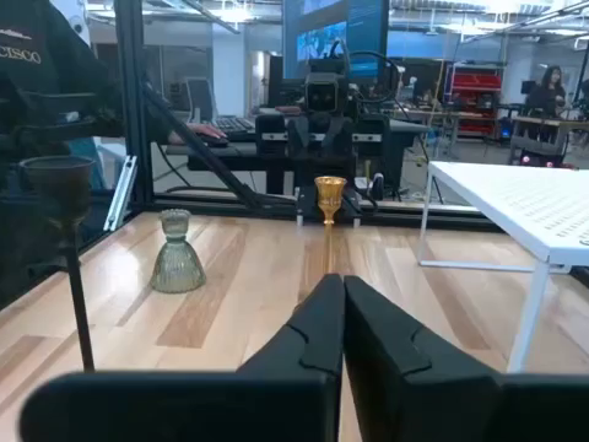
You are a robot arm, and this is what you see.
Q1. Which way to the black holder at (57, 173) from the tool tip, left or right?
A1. Left

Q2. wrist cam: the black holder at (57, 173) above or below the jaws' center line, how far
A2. Up by 1.3 centimetres

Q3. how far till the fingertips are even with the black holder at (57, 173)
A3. 8.2 centimetres

